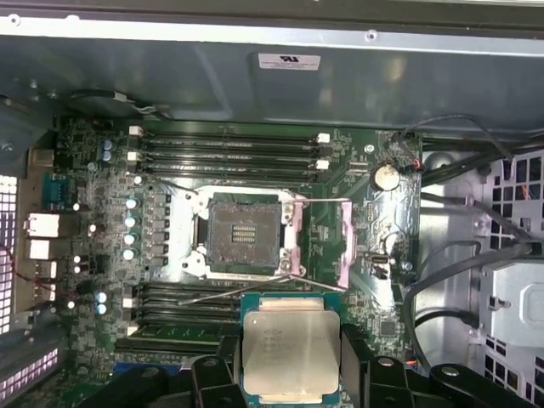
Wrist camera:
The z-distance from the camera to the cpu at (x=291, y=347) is 5.7 inches.
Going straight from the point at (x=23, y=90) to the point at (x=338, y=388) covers 9.7 inches.
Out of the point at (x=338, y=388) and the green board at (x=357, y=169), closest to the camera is the point at (x=338, y=388).
